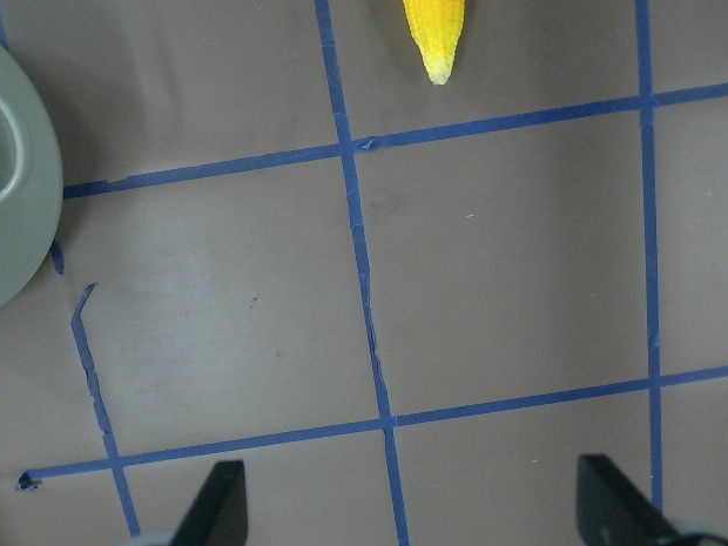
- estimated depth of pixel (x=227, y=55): 0.41 m
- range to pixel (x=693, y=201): 0.44 m
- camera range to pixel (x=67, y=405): 0.47 m
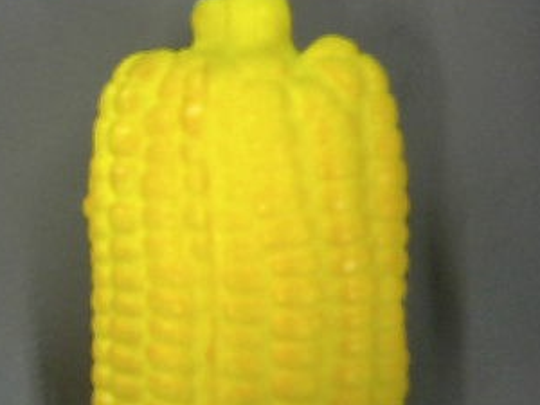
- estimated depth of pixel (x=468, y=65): 0.17 m
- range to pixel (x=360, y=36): 0.17 m
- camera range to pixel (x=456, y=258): 0.17 m
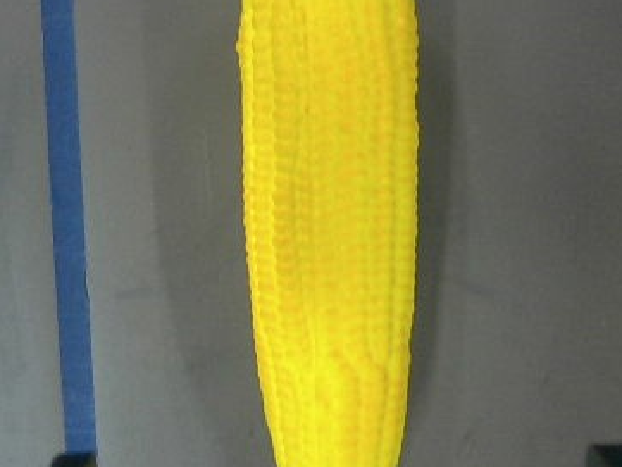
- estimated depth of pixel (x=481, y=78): 0.26 m
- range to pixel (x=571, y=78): 0.26 m
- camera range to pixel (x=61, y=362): 0.25 m
